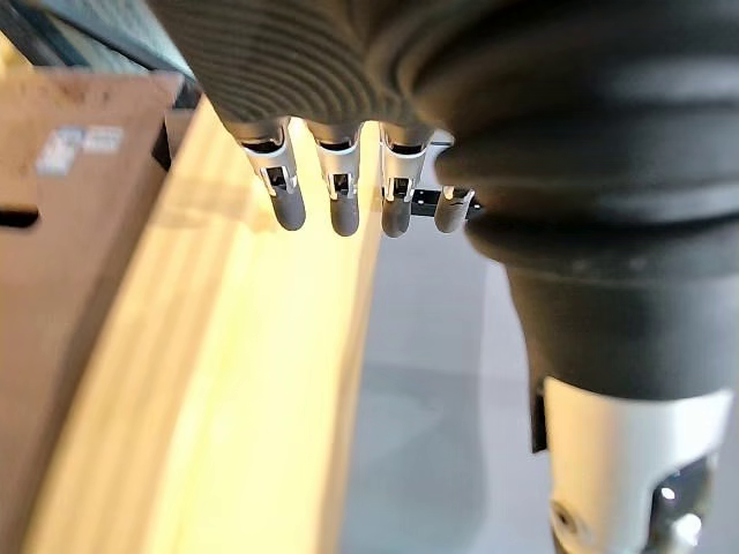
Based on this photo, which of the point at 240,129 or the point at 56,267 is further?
the point at 56,267

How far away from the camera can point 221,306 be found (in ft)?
0.455

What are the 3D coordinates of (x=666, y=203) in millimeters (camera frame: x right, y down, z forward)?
(35, -11, 43)

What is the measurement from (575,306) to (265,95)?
74 millimetres

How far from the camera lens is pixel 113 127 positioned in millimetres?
409

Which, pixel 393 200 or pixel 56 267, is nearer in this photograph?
pixel 393 200

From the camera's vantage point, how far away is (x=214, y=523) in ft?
0.501

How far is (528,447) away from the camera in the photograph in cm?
76.7

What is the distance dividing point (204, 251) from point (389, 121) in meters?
0.102

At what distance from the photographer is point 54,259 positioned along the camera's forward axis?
368 mm

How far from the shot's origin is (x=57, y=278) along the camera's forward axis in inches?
14.22

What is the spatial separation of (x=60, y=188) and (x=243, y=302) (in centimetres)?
40.3

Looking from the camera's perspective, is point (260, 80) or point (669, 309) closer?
point (669, 309)

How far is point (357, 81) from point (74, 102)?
1.813 ft

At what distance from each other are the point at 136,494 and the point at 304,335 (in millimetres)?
133

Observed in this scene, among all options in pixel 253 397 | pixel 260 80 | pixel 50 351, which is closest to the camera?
pixel 260 80

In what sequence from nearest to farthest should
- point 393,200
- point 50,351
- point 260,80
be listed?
1. point 260,80
2. point 393,200
3. point 50,351

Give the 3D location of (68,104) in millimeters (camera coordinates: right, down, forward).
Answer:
(-386, -230, 428)

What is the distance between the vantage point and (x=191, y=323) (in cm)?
13.5

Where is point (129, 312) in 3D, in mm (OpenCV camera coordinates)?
(-99, 9, 139)

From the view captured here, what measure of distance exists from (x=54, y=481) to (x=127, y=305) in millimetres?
64

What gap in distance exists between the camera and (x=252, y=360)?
0.172 metres

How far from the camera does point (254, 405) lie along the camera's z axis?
7.32 inches
